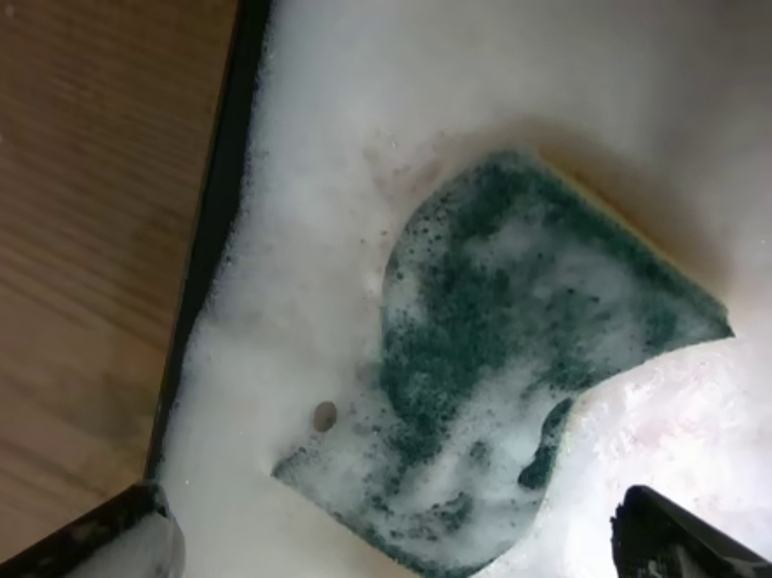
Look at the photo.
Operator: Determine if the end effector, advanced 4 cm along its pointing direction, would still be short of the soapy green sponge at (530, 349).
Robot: yes
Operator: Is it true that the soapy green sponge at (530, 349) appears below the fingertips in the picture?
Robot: no
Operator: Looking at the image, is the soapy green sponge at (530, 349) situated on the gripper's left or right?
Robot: right
